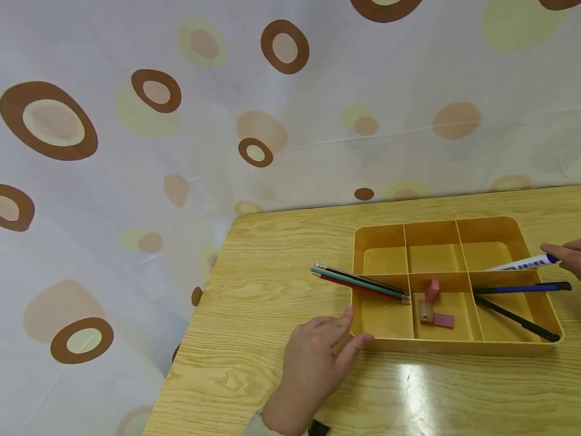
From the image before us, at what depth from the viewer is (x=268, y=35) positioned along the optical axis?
17.05 inches

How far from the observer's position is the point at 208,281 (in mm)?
681

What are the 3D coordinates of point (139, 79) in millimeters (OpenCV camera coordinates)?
(-226, -232, 481)

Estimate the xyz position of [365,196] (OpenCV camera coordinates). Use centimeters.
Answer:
(16.9, -5.5, 66.5)

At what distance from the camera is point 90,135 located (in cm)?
43.1

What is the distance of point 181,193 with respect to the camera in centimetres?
62.2

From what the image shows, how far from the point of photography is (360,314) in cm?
50.2

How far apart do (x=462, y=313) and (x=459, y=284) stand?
0.170ft

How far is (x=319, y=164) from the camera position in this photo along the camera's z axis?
61.9cm

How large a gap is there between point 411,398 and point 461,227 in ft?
0.95

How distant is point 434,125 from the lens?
49.1 cm

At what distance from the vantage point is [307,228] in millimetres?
684

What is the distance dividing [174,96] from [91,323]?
1.323 ft

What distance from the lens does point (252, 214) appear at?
792mm

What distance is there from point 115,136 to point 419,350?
1.976 feet

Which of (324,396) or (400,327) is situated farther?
(400,327)

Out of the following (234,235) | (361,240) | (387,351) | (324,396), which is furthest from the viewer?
(234,235)

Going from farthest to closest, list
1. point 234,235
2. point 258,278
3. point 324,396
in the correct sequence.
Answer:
1. point 234,235
2. point 258,278
3. point 324,396

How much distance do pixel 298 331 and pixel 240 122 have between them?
41.3cm

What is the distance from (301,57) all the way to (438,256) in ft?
1.41

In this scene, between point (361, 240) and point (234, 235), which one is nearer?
point (361, 240)

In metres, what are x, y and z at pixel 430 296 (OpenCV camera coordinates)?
(0.215, 0.134, 0.439)
